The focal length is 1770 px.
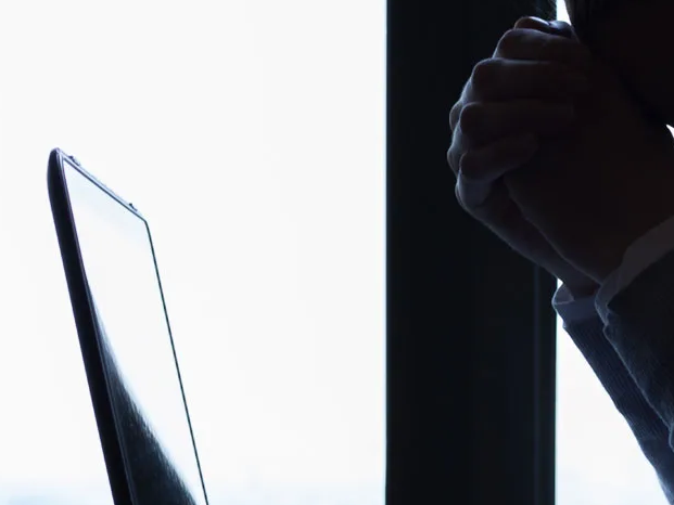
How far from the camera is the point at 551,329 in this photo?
1.76 m

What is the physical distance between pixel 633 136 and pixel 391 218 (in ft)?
3.04

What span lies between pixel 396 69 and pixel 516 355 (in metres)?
0.31

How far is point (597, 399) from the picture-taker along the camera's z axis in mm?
1762

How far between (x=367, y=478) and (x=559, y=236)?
3.12 ft

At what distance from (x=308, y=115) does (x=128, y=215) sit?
2.66ft

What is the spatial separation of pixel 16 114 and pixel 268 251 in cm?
28

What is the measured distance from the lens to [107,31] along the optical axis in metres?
1.85

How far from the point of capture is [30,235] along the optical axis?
5.95 feet

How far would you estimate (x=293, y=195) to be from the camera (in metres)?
1.82

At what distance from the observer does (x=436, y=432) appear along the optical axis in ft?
5.78

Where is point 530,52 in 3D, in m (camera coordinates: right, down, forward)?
(0.10, -0.11, 0.93)

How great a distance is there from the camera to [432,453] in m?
1.76

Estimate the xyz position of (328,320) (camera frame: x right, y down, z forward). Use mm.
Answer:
(-6, 68, 1803)

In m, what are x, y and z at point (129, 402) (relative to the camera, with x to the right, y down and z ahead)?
(-0.09, 0.07, 0.80)

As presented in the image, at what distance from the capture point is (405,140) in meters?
1.79

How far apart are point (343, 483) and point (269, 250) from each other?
0.80 ft

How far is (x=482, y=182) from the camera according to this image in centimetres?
93
